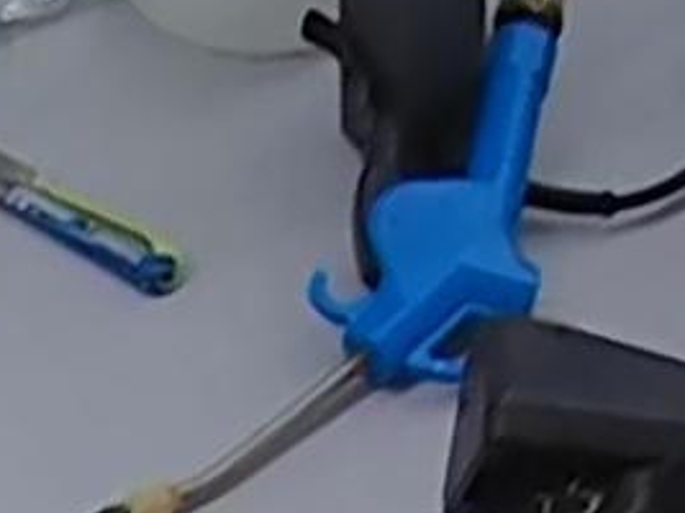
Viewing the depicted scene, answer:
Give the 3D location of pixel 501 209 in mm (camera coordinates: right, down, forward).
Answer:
(49, -15, 550)

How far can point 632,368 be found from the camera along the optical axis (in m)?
0.287

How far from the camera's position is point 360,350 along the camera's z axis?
0.520 m

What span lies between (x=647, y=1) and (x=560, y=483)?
522 millimetres

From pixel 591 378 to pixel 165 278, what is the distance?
0.285 m

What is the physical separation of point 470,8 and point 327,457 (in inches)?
6.81

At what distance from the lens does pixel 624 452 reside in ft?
0.891

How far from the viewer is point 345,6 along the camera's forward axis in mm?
580

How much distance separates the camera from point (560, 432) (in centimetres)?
27.1

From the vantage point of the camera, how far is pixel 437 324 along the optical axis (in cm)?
52.7

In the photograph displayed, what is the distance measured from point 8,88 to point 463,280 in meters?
0.213

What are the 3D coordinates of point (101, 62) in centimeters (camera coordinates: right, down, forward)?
(-9.1, -7.3, 64.7)

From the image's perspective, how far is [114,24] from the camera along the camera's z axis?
2.113ft

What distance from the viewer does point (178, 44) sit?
64.9cm

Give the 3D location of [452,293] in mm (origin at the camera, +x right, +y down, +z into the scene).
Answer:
(33, 11, 533)

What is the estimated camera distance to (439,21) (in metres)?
0.577
